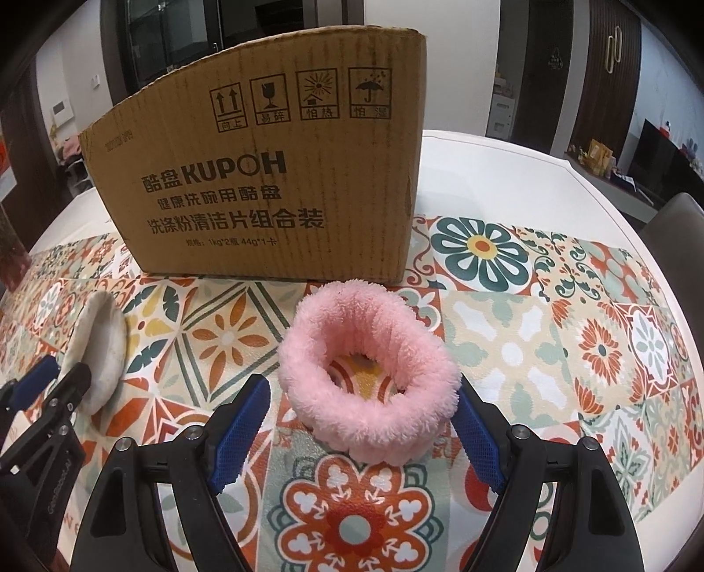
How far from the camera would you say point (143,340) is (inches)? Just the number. 6.2
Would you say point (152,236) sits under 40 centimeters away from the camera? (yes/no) Yes
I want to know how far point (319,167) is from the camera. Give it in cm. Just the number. 11.4
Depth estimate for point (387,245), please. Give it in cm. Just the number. 14.9
